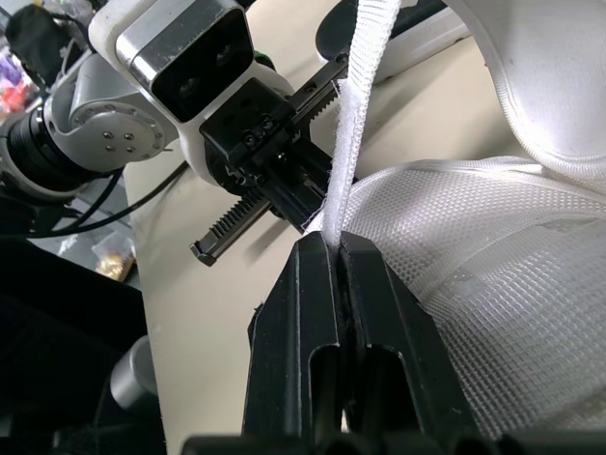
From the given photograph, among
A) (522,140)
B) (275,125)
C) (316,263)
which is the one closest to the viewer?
(316,263)

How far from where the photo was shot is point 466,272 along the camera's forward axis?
0.302 feet

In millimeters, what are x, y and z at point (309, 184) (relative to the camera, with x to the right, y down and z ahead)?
(2, -18, 154)

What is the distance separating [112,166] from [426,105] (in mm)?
198

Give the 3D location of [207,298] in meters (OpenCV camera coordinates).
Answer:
(-0.056, 0.042, 0.222)

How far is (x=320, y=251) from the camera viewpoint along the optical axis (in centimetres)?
7.8

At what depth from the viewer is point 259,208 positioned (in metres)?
0.176

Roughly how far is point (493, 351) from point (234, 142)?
11.7 cm

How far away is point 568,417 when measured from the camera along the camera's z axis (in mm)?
65

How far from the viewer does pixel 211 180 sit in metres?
0.187

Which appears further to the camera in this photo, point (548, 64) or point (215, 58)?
point (215, 58)

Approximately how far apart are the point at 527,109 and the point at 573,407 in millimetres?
77

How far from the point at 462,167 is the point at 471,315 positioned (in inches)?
2.21

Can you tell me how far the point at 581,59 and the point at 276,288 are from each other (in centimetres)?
9.4

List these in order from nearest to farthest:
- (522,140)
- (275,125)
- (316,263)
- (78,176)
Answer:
(316,263) < (522,140) < (275,125) < (78,176)

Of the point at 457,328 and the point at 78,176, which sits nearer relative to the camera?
the point at 457,328

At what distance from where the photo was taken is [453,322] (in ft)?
0.274

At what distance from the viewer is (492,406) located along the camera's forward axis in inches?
2.71

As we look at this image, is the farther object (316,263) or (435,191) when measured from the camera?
(435,191)

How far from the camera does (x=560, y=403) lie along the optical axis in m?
0.065

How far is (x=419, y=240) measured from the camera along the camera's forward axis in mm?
105

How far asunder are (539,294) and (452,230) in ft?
0.101

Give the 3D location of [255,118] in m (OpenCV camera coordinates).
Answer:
(-0.020, -0.045, 0.155)
